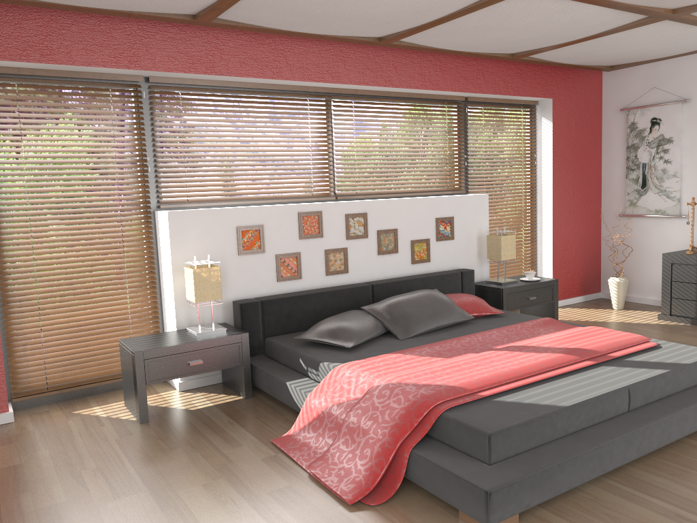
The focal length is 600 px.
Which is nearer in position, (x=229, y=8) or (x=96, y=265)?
(x=229, y=8)

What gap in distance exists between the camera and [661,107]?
5844mm

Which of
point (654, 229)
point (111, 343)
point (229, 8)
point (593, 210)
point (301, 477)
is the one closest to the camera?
point (301, 477)

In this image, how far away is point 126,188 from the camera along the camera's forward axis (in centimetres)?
402

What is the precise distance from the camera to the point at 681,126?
5.71 meters

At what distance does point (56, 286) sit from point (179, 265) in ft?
2.50

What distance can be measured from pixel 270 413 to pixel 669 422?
6.87ft

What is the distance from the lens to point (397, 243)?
493cm

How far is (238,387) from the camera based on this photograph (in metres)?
3.90

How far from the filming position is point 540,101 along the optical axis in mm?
6093

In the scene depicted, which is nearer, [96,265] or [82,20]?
[82,20]

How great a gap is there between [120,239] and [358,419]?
7.16 ft

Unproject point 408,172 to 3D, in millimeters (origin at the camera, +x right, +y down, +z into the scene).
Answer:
(536, -791, 5373)

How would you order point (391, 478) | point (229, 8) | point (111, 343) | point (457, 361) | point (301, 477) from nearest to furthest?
point (391, 478) → point (301, 477) → point (457, 361) → point (229, 8) → point (111, 343)

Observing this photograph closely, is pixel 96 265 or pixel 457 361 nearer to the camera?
pixel 457 361

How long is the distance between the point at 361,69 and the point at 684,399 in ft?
10.5

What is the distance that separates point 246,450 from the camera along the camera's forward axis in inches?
120

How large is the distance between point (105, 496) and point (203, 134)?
2540mm

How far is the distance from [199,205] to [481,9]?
2.28m

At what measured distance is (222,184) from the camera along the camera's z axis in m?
4.38

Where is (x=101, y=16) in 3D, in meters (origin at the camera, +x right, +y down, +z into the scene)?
(-1.51, -1.50, 3.70)

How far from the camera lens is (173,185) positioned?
420cm

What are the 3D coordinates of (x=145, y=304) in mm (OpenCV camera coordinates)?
(-1400, 293, 4159)
